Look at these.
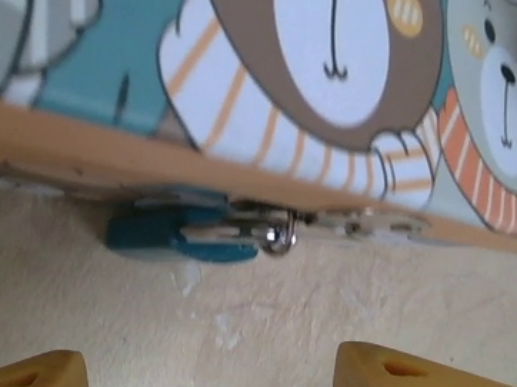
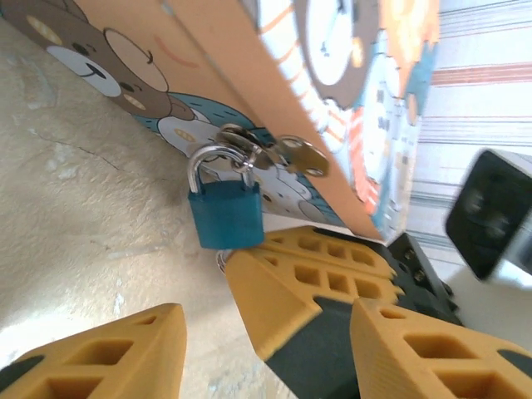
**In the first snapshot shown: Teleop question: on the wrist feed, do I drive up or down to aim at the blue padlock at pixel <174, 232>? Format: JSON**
{"value": "up"}

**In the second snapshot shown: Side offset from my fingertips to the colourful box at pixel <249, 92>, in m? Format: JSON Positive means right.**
{"right_m": -0.004}

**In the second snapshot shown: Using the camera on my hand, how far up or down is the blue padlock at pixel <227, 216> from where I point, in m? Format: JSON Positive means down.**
{"down_m": -0.017}

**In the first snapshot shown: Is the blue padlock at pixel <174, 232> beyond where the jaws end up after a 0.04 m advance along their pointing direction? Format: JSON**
{"value": false}

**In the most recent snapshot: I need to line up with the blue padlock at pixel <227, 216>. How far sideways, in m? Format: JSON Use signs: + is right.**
{"right_m": -0.013}

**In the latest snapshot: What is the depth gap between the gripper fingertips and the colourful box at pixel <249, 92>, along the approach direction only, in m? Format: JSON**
{"value_m": 0.005}

